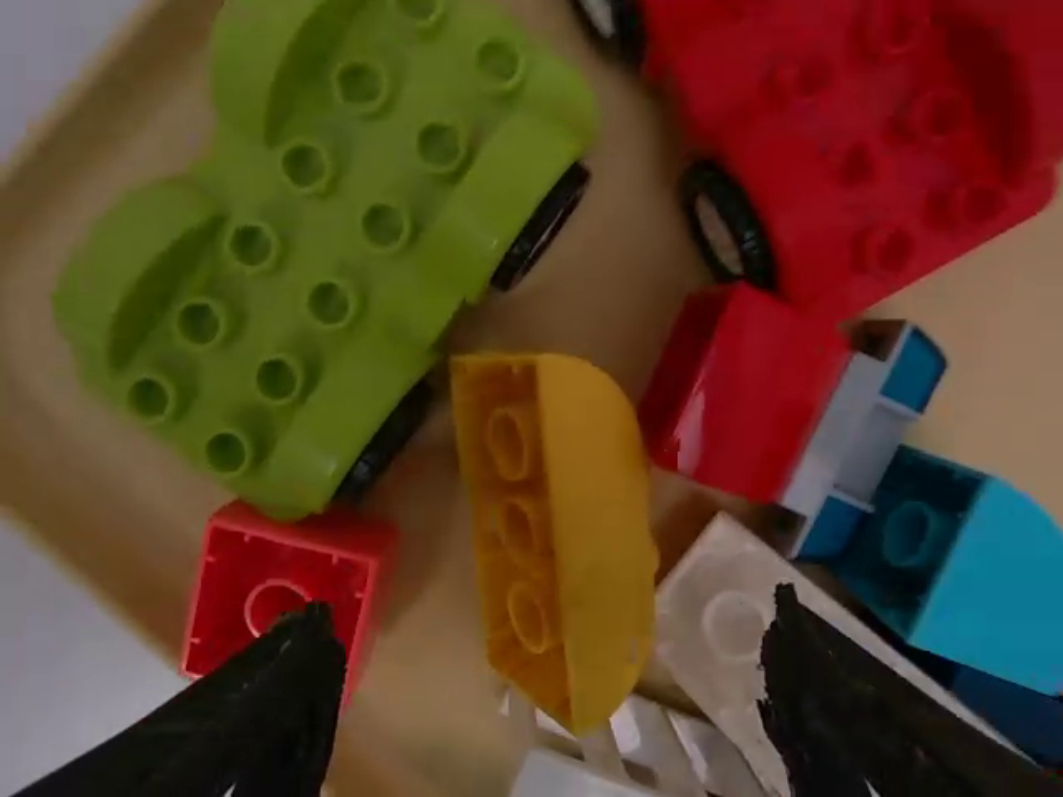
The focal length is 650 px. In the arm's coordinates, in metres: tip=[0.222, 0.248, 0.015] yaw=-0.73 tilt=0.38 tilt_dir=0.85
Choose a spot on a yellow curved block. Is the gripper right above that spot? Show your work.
Yellow curved block: pixel (573, 532)
Where the gripper would land: (549, 618)
Error right in the picture ≈ 0.004 m
Error up in the picture ≈ 0.013 m
Picture right, in the arm's axes = (cos(yaw), sin(yaw)) = (cos(-0.73), sin(-0.73)) = (0.745, -0.667)
Picture up, in the arm's axes = (-sin(yaw), cos(yaw)) = (0.667, 0.745)
Move = error right × picture right + error up × picture up = 0.004 × (0.745, -0.667) + 0.013 × (0.667, 0.745) = (0.012, 0.007) m
Target = tip + move = (0.222, 0.248) + (0.012, 0.007) = (0.234, 0.255) m
Length of the move = √(0.012² + 0.007²) = 0.014 m
Lined up (within 0.02 m)? 0.014 < 0.02, so yes
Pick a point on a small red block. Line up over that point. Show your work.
Small red block: pixel (283, 591)
Where the gripper would land: (549, 618)
Error right in the picture ≈ -0.050 m
Error up in the picture ≈ -0.004 m
Picture right, in the arm's axes = (cos(yaw), sin(yaw)) = (cos(-0.73), sin(-0.73)) = (0.745, -0.667)
Picture up, in the arm's axes = (-sin(yaw), cos(yaw)) = (0.667, 0.745)
Move = error right × picture right + error up × picture up = -0.050 × (0.745, -0.667) + (-0.004) × (0.667, 0.745) = (-0.040, 0.030) m
Target = tip + move = (0.222, 0.248) + (-0.040, 0.030) = (0.182, 0.278) m
Length of the move = √((-0.040)² + 0.030²) = 0.050 m
Lined up before moving (within 0.02 m)? 0.050 ≥ 0.02, so no
